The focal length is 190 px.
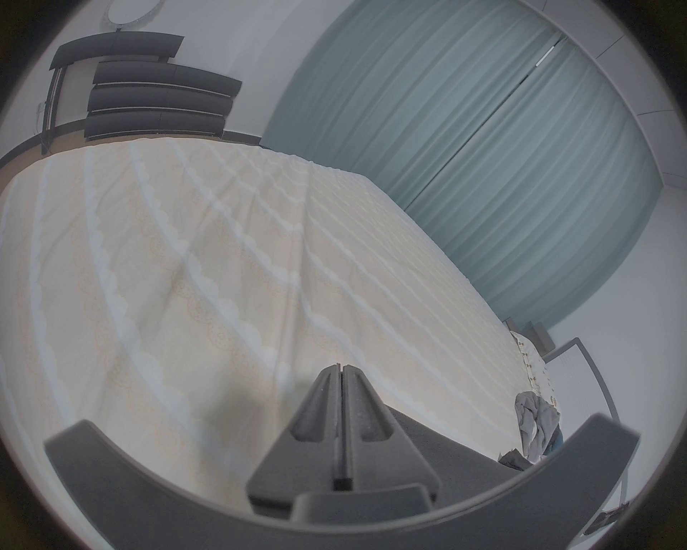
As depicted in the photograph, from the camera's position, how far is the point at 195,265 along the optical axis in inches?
5.87

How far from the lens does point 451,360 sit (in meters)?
0.311

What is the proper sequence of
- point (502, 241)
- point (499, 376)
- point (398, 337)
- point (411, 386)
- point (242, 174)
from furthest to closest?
point (502, 241) > point (499, 376) > point (242, 174) > point (398, 337) > point (411, 386)

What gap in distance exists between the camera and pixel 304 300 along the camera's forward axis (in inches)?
8.09

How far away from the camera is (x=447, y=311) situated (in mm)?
454

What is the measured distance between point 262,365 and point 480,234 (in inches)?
59.63

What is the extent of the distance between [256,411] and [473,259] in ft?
5.103

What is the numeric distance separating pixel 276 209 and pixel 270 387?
0.851ft

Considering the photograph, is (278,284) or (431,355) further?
(431,355)

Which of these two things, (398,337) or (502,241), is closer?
(398,337)

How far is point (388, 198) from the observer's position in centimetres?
104.8

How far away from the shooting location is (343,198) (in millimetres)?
537

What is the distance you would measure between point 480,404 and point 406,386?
0.247 metres

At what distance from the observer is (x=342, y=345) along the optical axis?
19.7cm

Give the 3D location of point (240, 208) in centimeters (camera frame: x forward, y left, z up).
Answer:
(23.6, 14.5, 9.5)

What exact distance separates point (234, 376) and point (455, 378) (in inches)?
13.92

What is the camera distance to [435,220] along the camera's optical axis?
125.8 centimetres

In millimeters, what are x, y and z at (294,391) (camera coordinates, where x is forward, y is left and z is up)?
(137, 41, -97)

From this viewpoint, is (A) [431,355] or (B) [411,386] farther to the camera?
(A) [431,355]

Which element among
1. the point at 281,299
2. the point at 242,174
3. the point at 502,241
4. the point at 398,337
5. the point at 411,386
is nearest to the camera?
the point at 281,299

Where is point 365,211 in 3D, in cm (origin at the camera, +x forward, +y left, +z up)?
(57.7, -7.3, 20.7)

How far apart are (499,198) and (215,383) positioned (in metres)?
1.595

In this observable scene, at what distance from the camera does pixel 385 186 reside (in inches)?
52.39
